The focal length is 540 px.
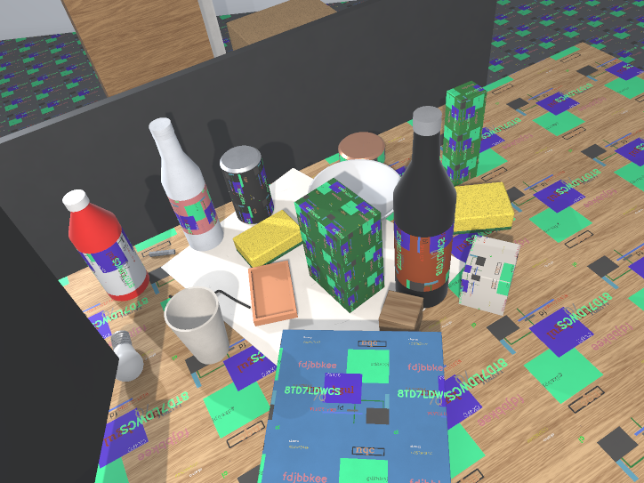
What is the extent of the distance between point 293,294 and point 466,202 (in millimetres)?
307

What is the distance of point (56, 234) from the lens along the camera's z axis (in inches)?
45.40

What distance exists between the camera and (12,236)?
434 mm

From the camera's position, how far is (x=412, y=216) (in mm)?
629

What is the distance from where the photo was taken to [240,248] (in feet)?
2.757

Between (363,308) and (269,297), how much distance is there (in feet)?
0.462

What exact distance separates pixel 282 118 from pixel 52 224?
1.814 feet

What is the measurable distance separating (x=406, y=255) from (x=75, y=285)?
1.772 ft

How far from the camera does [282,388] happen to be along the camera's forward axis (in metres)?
0.648

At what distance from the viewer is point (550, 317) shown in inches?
28.58

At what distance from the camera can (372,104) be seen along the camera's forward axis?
1.372 m

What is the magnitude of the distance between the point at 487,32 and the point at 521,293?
923 mm

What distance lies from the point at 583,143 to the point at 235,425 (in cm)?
75.8

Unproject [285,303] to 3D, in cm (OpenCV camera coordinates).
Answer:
(-5.4, 9.2, 78.9)

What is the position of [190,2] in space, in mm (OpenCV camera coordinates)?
(-585, -1066, 2397)

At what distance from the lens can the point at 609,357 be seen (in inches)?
26.70

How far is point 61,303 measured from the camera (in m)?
0.495

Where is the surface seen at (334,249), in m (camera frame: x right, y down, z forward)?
(0.016, 0.010, 0.681)
